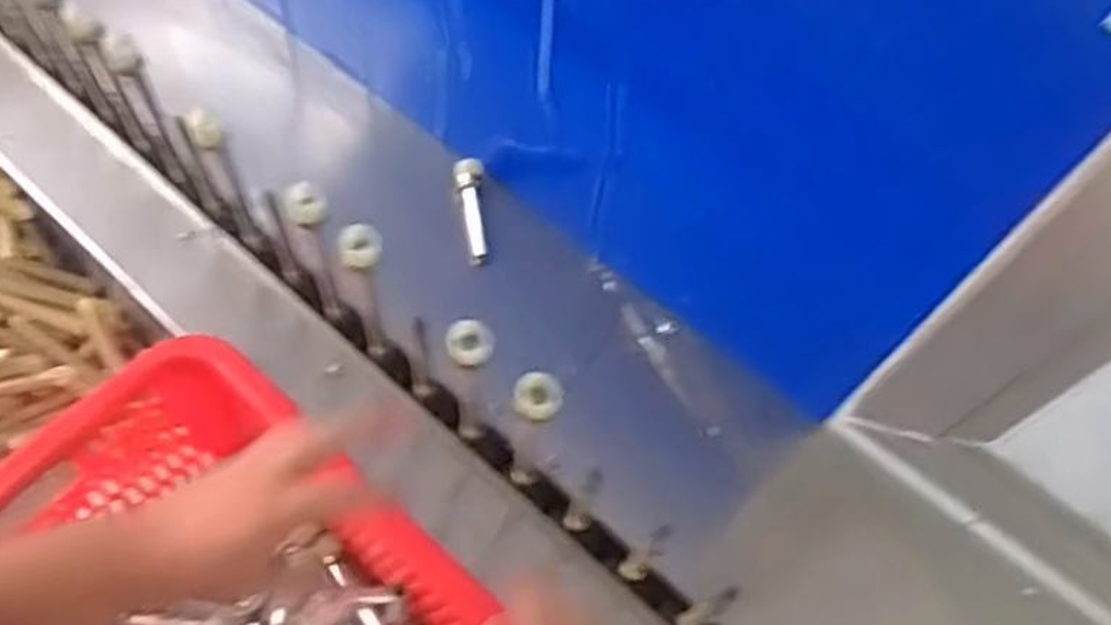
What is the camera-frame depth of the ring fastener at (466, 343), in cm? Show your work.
Opposite edges: (469, 318), (469, 369)
Actual size across the line of sight ≈ 3.2 cm
Size in pixels = 369 − 318 = 51 px
Focal length ≈ 920 px
Distance from the camera = focal length × actual size ÷ size in pixels = 920 × 3.2 ÷ 51 = 57.7 cm
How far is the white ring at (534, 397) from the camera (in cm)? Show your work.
Opposite edges: (537, 371), (537, 423)
Actual size across the line of sight ≈ 3.2 cm
Size in pixels = 423 − 371 = 52 px
Distance from the camera = focal length × actual size ÷ size in pixels = 920 × 3.2 ÷ 52 = 56.6 cm
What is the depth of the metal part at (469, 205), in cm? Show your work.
Opposite edges: (467, 157), (473, 264)
Actual size across the line of sight ≈ 9.8 cm
Size in pixels = √((473 − 467)² + (264 − 157)²) = 107 px
Distance from the camera = focal length × actual size ÷ size in pixels = 920 × 9.8 ÷ 107 = 84.3 cm
